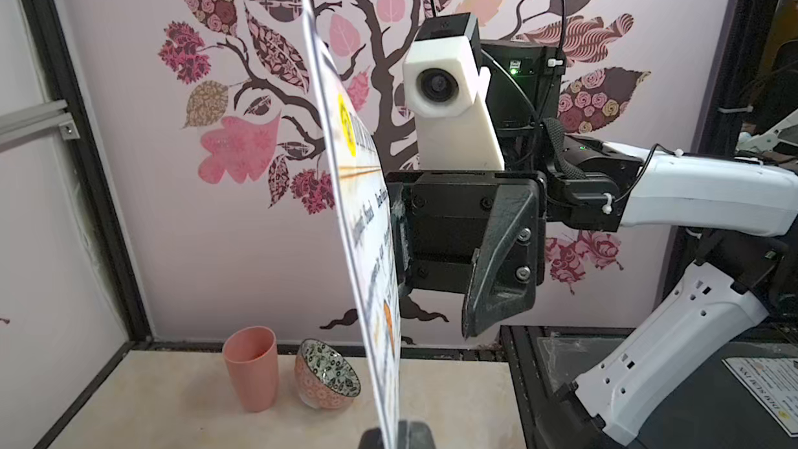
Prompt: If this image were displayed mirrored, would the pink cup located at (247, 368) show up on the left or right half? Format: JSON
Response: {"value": "right"}

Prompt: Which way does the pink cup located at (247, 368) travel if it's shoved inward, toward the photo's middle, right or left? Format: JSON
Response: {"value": "right"}

